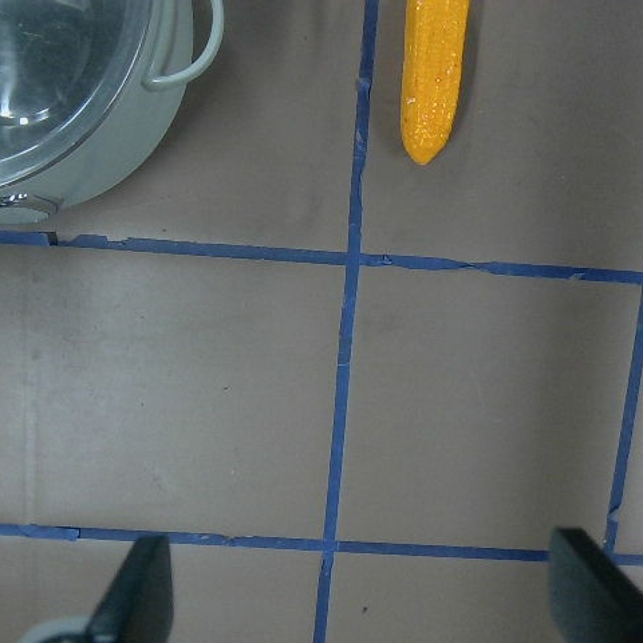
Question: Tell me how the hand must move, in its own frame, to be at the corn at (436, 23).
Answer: right by 73 mm, up by 237 mm, forward by 284 mm

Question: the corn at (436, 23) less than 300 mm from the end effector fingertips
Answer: no

